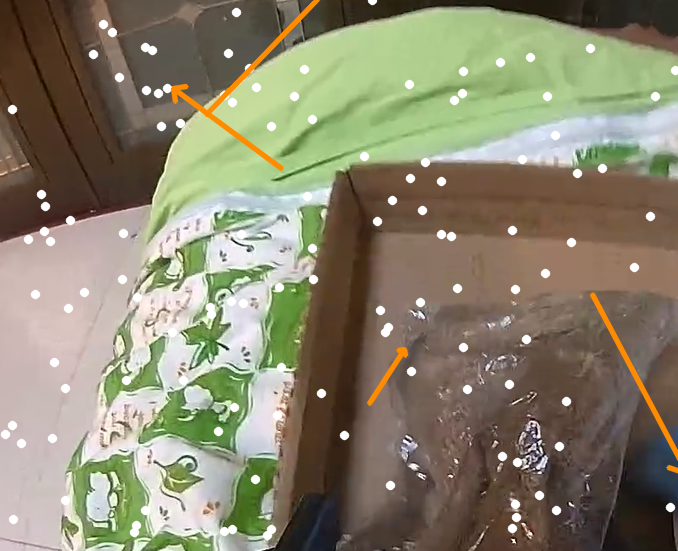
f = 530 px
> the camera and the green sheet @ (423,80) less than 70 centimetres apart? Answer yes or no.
yes
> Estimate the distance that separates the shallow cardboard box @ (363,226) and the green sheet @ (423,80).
~11.1 centimetres
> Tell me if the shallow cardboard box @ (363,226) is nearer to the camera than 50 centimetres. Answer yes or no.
yes
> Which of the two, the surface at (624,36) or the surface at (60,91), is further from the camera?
the surface at (60,91)
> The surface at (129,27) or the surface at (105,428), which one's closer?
the surface at (105,428)
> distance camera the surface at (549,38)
~27.5 centimetres
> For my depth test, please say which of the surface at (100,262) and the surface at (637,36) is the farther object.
the surface at (100,262)
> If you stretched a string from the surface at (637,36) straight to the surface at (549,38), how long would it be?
~29.1 centimetres
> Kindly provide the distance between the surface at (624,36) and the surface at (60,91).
~108.3 centimetres
